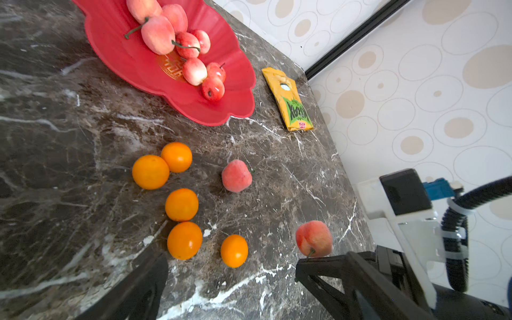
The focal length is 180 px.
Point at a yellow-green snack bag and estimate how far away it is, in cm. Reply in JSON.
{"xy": [297, 121], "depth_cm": 48.8}
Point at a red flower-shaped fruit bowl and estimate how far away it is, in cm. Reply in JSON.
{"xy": [152, 71], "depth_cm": 24.3}
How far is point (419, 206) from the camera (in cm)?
13.8
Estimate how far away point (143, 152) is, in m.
0.20
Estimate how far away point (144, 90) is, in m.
0.17
